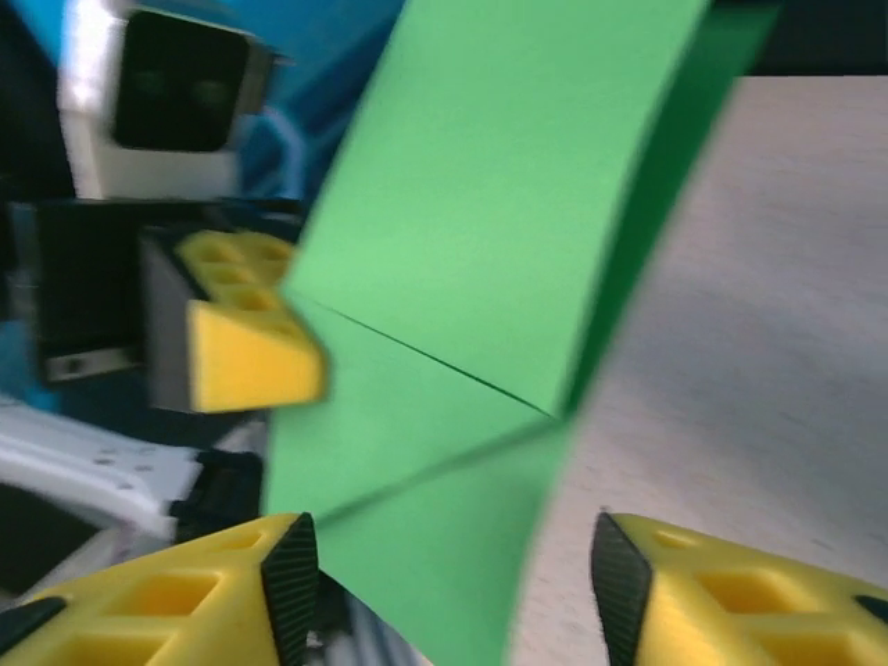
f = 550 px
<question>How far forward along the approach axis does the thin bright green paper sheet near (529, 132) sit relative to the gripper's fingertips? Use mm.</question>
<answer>53 millimeters</answer>
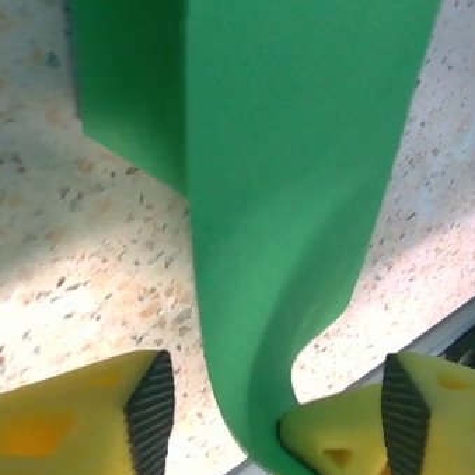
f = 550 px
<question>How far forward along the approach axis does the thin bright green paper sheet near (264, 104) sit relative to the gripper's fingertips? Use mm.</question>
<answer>37 millimeters</answer>
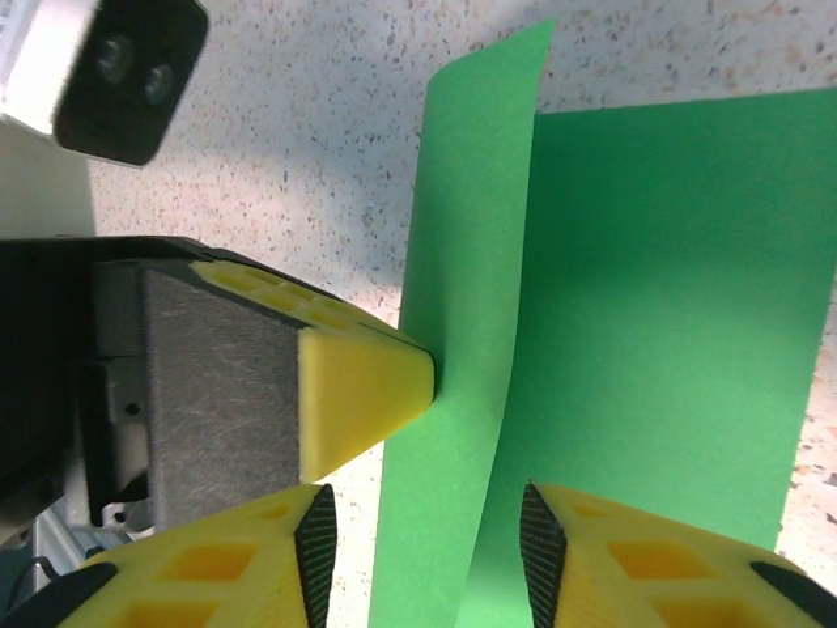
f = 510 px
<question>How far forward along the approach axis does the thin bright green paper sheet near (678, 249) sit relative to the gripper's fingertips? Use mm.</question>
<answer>68 millimeters</answer>
